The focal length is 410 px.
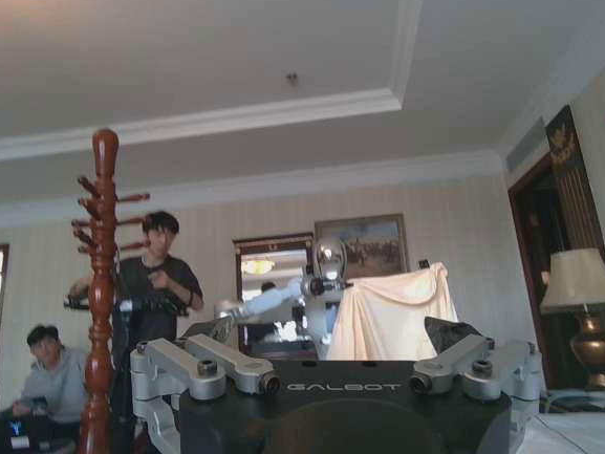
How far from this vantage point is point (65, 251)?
13.483ft

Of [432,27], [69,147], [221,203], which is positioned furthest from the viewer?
[221,203]

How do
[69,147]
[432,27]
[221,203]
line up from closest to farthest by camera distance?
[432,27] < [69,147] < [221,203]

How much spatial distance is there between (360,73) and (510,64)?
930 millimetres

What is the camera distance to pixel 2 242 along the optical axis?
422.5 cm

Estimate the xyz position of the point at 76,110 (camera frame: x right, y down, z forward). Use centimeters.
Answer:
(-159.3, -82.0, 290.6)

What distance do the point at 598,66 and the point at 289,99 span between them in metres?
1.867

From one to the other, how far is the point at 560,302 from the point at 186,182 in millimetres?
3251

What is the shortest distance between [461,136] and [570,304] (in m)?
1.813

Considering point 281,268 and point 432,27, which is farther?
point 281,268

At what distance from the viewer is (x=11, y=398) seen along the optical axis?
381.5 centimetres

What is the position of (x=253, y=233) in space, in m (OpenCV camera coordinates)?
(-0.463, 0.061, 3.897)

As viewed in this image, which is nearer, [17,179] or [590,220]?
[590,220]

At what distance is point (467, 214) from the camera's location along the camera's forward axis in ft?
12.050

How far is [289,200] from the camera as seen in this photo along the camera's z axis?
393.0 centimetres

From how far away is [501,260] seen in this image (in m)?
3.530

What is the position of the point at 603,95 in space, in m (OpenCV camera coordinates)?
(1.653, -0.721, 2.213)

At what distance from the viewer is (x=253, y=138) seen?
3.241 meters

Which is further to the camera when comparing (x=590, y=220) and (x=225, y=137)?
(x=225, y=137)

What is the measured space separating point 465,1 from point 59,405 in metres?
3.665

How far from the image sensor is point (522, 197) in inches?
137.26

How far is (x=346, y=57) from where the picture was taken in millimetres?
2546

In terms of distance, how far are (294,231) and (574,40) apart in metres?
2.501
